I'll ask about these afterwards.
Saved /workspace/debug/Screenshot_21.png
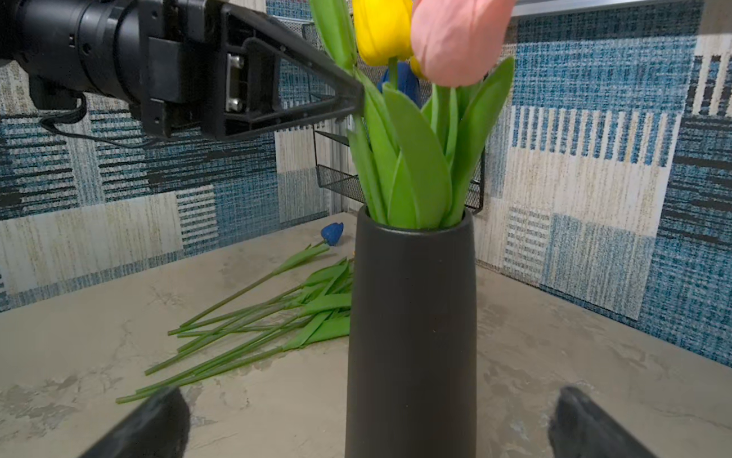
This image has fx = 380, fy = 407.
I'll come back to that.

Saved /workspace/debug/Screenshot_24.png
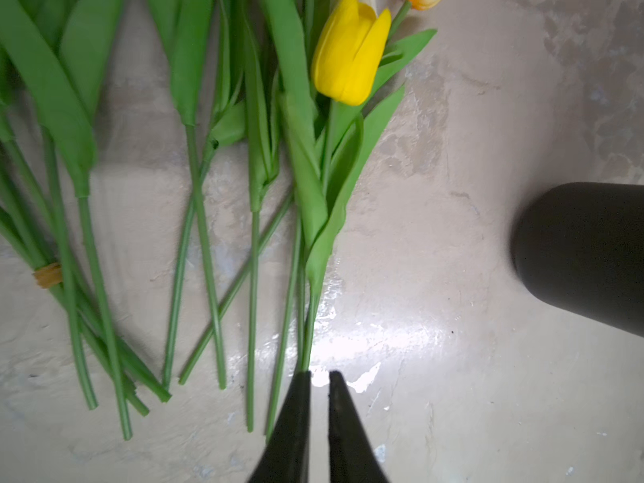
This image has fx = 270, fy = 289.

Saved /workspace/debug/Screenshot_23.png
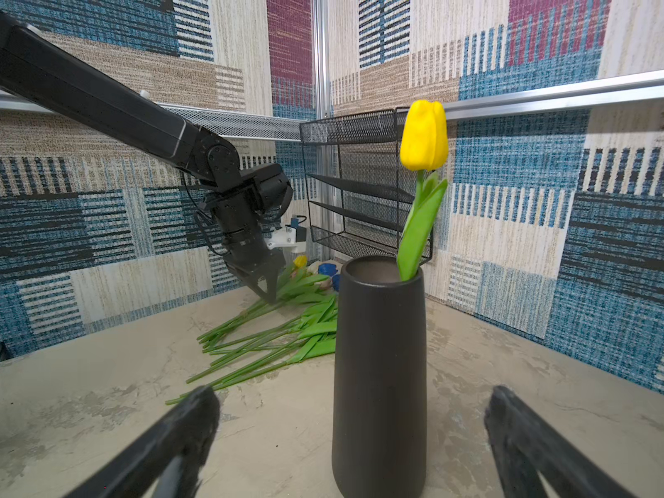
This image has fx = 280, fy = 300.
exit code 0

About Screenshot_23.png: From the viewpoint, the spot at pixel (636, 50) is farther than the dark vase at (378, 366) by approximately 11.9cm.
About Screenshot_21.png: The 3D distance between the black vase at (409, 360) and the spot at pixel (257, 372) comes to 26.3cm.
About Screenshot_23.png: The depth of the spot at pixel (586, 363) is 45.0cm.
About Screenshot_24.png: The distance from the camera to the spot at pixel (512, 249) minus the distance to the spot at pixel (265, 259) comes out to 4.2cm.
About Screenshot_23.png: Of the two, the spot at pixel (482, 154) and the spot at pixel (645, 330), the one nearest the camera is the spot at pixel (645, 330).
